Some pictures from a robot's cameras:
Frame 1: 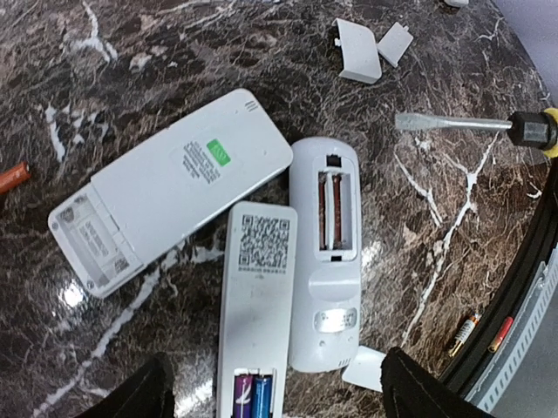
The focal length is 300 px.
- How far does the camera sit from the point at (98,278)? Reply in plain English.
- Seen from the camera, the point at (98,278) lies at a depth of 5.2 in.
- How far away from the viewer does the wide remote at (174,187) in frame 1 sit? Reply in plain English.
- The range from the camera to the wide remote at (174,187) in frame 1 is 5.7 in.
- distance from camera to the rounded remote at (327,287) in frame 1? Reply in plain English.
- The range from the camera to the rounded remote at (327,287) in frame 1 is 6.3 in.
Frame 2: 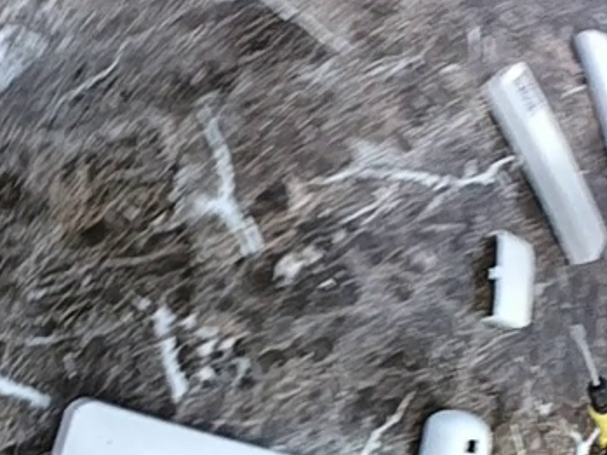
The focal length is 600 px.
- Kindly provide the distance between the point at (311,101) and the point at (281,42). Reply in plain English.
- As the crow flies, the point at (311,101) to the point at (281,42) is 1.4 in.
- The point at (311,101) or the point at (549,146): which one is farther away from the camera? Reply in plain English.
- As for the point at (311,101) and the point at (549,146), the farther away is the point at (549,146).
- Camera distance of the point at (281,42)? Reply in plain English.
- In this image, the depth of the point at (281,42) is roughly 11.9 in.
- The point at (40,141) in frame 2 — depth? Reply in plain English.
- Looking through the camera, the point at (40,141) in frame 2 is about 8.6 in away.
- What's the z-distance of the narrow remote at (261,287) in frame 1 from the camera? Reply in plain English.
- The distance from the camera to the narrow remote at (261,287) in frame 1 comes out to 5.8 in.
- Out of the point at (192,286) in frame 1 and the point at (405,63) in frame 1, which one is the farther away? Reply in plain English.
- Between the point at (192,286) in frame 1 and the point at (405,63) in frame 1, the object deeper in the scene is the point at (405,63) in frame 1.
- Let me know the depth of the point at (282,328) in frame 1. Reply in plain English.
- The point at (282,328) in frame 1 is at a depth of 5.9 in.
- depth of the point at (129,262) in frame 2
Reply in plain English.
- The distance between the lens and the point at (129,262) in frame 2 is 9.1 in.
